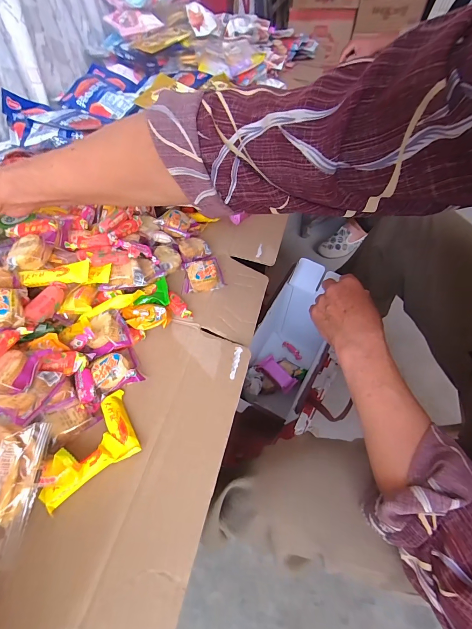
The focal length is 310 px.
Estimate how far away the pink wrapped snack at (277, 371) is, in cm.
69.0
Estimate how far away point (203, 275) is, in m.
0.419
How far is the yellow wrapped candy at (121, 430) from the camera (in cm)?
31.1
